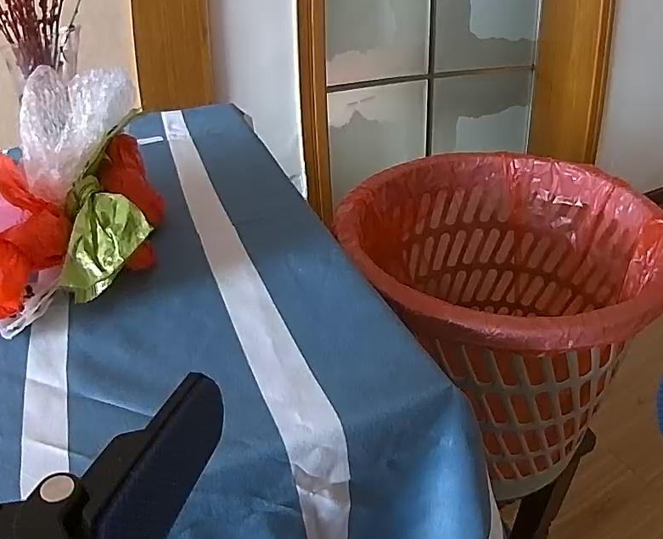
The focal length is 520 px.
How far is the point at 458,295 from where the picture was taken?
0.576 m

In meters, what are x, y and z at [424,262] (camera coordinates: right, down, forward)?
(0.096, -0.007, 0.541)

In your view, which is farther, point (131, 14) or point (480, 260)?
point (131, 14)

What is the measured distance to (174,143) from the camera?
579 mm

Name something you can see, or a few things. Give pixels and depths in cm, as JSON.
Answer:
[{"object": "red-lined waste basket", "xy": [511, 267], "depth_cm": 55.9}]

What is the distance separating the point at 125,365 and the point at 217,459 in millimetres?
87

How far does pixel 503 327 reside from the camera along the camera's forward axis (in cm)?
29.6

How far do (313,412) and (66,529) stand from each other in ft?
0.600

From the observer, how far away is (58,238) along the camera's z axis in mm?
326

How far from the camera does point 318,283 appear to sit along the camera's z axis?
0.332 meters

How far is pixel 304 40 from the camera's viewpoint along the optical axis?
1084 millimetres

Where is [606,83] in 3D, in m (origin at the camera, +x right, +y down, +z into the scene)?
(0.905, -0.624, 1.502)

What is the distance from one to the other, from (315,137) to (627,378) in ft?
3.308

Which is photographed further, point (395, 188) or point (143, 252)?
point (395, 188)

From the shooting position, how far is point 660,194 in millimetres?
1927

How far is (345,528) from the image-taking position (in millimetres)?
276

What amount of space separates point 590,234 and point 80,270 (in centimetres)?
45.1

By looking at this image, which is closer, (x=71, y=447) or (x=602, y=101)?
(x=71, y=447)
